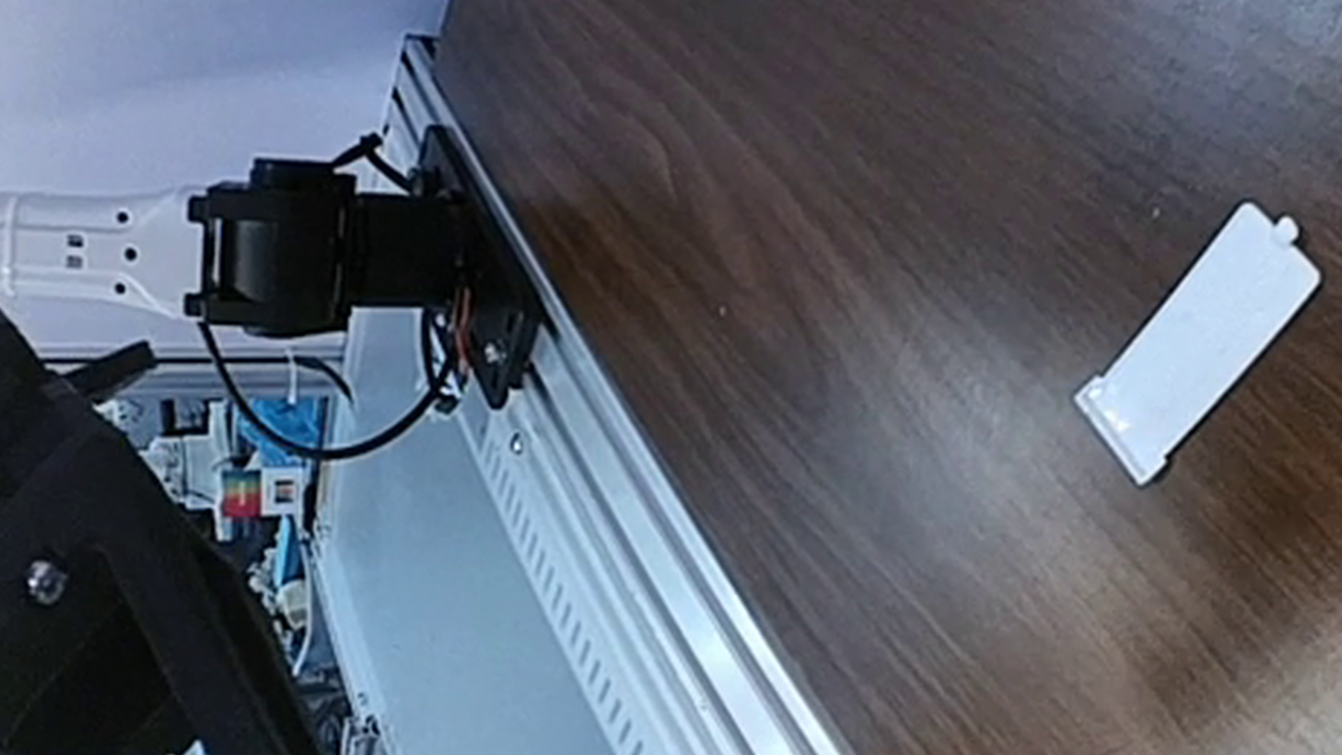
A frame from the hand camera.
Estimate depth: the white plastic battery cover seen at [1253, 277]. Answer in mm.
The camera is 185 millimetres from the white plastic battery cover seen at [1253, 277].
